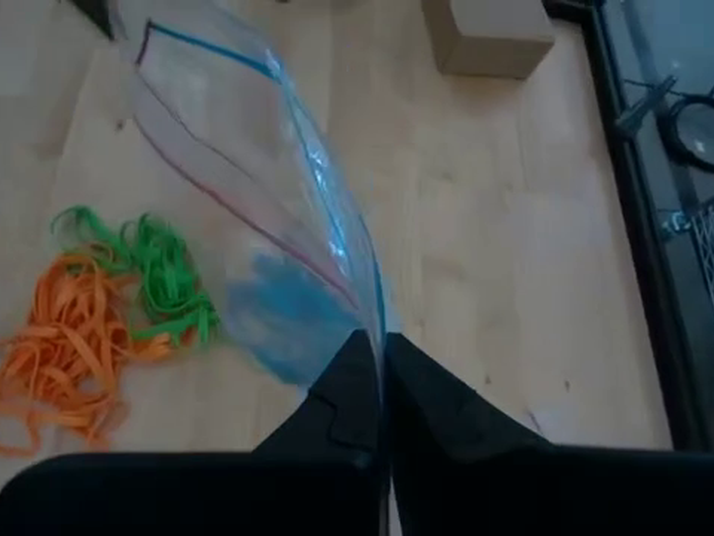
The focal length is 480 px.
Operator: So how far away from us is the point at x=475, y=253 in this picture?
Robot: 43.6cm
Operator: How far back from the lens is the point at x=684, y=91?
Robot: 190.1cm
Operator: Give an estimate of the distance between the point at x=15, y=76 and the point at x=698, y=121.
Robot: 211.7cm
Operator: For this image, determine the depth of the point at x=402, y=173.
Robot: 44.9cm
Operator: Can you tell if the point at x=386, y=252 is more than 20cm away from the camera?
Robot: yep
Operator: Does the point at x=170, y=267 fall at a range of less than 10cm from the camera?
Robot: nope
